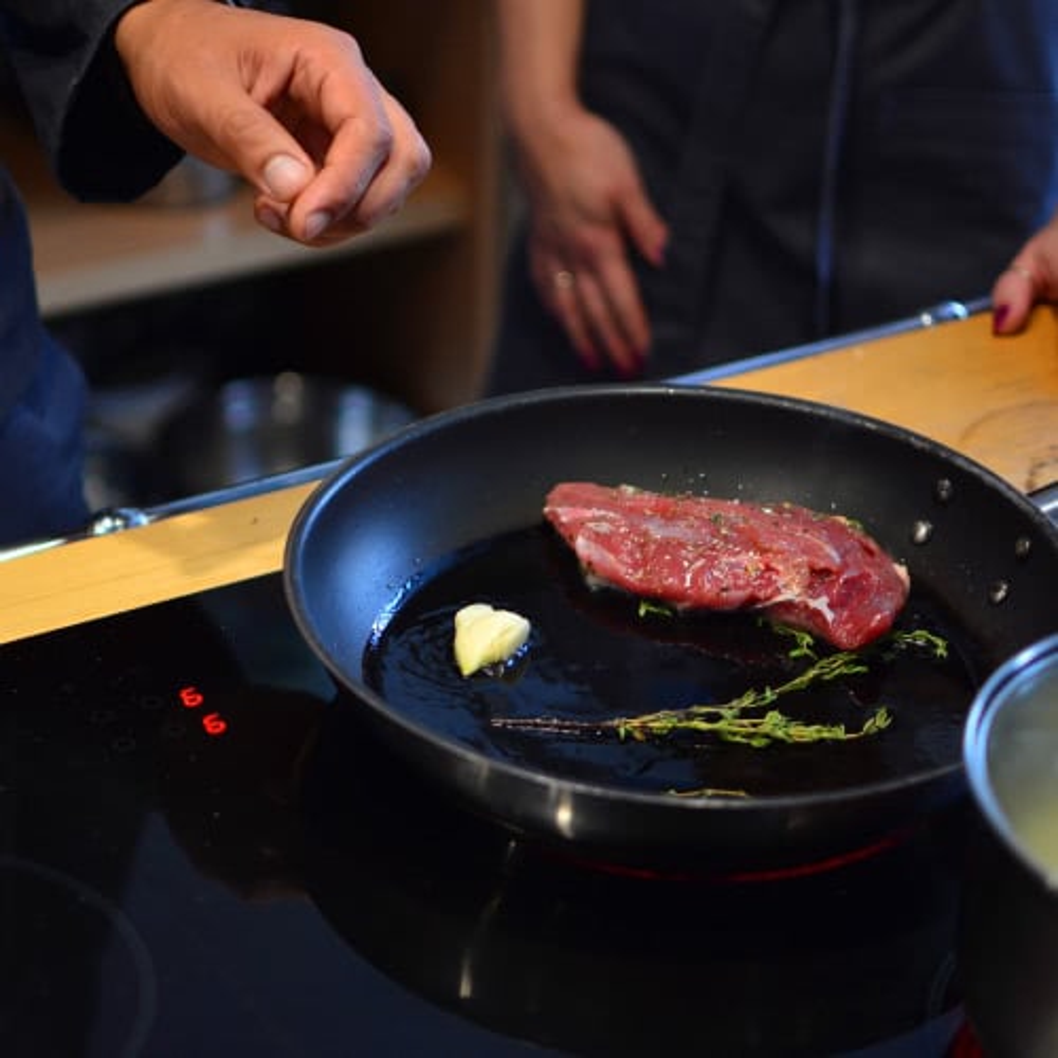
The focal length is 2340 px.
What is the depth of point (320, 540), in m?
0.848
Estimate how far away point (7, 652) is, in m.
0.841
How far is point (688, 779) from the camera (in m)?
0.783
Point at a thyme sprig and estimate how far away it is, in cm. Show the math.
Position in the image: (750, 703)
Opposite edges: (496, 724), (944, 657)
Apparent size = √((944 - 496)² + (724 - 657)²) = 453 px
Actual size ≈ 15.5 cm
Distance from the camera = focal length · actual size / apparent size = 2340 · 15.5 / 453 = 80.1 cm
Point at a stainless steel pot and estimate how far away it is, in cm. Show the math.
Position in the image: (271, 430)
Opposite edges: (157, 453), (403, 405)
Apparent size = √((403 - 157)² + (453 - 405)²) = 251 px
Actual size ≈ 18.0 cm
Distance from the camera = focal length · actual size / apparent size = 2340 · 18.0 / 251 = 167.8 cm
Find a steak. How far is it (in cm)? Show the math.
Position in the image: (735, 559)
Opposite edges: (544, 513), (904, 597)
Apparent size = √((904 - 544)² + (597 - 513)²) = 370 px
Actual size ≈ 13.9 cm
Distance from the camera = focal length · actual size / apparent size = 2340 · 13.9 / 370 = 87.9 cm
